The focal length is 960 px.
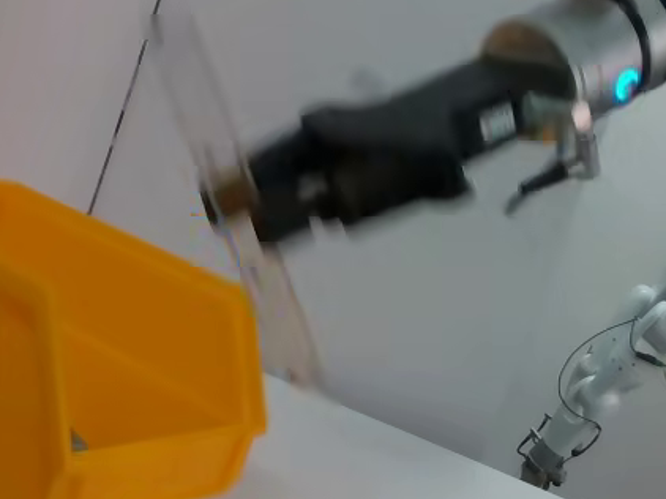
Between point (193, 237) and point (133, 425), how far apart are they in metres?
0.358

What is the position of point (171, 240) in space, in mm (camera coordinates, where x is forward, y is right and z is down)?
(865, -144, -8)

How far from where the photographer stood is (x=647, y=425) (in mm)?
2203

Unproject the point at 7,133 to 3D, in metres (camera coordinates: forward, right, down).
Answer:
(0.745, -0.245, -0.088)

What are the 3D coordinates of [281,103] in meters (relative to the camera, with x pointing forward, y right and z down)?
(0.838, -0.044, -0.127)

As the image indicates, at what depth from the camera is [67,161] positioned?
82.4cm

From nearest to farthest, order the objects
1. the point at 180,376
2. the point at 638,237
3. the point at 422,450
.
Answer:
the point at 180,376 → the point at 422,450 → the point at 638,237

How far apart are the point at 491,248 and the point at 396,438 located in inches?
7.05

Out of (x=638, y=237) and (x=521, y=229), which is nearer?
(x=521, y=229)

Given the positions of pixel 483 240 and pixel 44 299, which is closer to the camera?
pixel 44 299

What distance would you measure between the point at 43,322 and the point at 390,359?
48.1cm

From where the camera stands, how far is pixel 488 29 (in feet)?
2.625

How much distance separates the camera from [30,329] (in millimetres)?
391

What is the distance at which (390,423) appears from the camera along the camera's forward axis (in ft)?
2.745

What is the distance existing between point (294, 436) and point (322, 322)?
169mm

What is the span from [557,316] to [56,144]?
5.843 feet

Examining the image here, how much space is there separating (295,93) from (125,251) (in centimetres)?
34.2

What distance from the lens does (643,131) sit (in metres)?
2.307

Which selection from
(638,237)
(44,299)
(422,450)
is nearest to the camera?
(44,299)

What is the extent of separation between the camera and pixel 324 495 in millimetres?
604

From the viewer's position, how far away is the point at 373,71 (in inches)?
32.34

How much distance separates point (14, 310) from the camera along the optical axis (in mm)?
395
